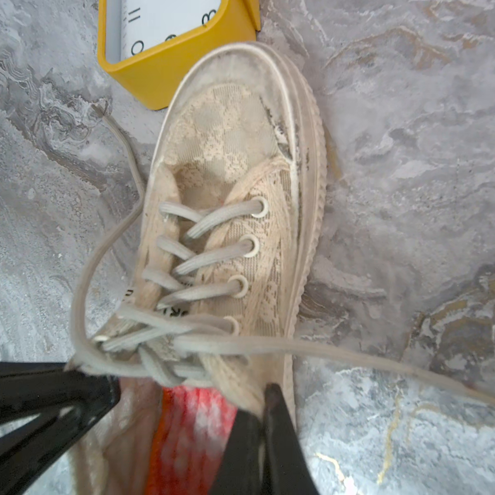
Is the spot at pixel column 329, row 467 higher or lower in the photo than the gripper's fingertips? lower
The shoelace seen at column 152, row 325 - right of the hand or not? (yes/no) no
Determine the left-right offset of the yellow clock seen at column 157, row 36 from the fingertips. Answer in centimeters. 7.1 centimeters left
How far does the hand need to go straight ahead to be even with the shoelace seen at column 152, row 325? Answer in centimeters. 1.2 centimeters
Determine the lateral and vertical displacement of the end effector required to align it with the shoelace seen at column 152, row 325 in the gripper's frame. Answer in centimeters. 4.0 centimeters left, then 2.0 centimeters up
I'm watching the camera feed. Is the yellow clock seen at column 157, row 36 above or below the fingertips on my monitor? above
